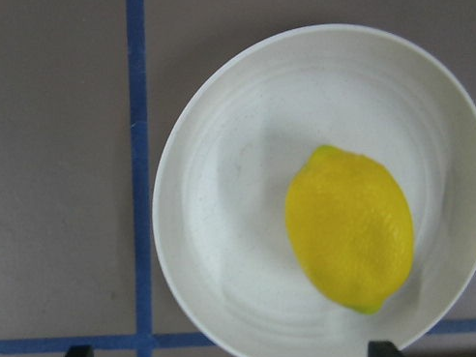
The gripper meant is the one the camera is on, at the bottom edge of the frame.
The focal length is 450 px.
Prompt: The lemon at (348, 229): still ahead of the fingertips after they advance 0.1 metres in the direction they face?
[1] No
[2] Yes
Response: 1

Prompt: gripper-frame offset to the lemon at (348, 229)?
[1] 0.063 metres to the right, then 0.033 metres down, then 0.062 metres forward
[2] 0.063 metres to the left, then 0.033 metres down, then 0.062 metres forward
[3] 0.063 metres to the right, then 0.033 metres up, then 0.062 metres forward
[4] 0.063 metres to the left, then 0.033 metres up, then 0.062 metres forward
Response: 3

